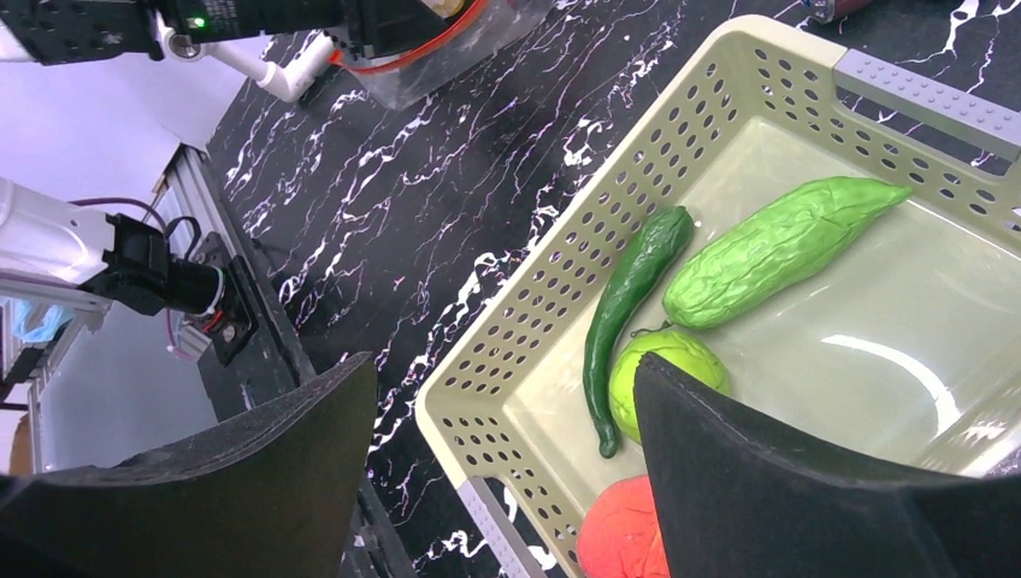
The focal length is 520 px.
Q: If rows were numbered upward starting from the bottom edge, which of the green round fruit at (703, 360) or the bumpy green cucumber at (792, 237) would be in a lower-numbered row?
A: the green round fruit
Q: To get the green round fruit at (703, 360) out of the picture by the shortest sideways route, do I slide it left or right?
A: right
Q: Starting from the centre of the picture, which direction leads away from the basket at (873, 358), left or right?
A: left
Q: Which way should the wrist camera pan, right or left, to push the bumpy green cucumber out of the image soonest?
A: left
